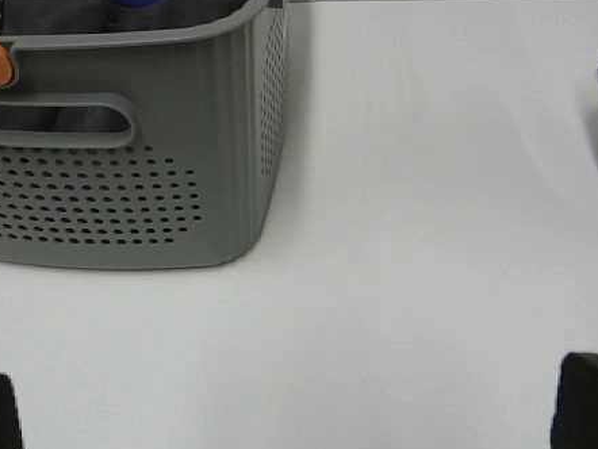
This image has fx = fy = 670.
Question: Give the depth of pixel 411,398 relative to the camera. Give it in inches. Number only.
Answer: 14.5

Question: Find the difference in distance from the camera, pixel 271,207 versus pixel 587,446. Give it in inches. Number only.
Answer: 13.7

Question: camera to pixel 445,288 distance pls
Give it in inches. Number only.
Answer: 16.4

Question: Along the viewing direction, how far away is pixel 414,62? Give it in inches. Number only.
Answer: 22.5

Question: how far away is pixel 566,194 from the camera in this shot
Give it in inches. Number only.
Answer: 18.5

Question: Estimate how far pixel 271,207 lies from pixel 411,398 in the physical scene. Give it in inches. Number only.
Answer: 6.4

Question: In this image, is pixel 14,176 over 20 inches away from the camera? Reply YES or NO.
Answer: NO

